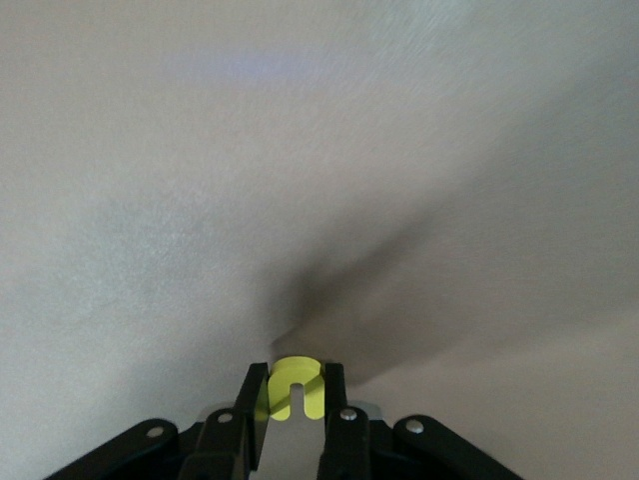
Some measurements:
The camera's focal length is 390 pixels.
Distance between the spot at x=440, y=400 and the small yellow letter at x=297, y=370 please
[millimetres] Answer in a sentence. The distance separating the spot at x=440, y=400 and the small yellow letter at x=297, y=370 is roughly 67 millimetres.
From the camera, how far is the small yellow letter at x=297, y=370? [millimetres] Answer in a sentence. In camera coordinates, the small yellow letter at x=297, y=370 has a depth of 156 millimetres.
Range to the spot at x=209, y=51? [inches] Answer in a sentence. The distance between the lens and the spot at x=209, y=51 is 5.4 inches.
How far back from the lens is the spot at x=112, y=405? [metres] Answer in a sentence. In this image, the depth of the spot at x=112, y=405 is roughly 0.184 metres.
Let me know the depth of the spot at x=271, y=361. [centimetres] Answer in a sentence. The range from the camera to the spot at x=271, y=361 is 17.1 centimetres.
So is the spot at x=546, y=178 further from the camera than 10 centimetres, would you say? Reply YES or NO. YES
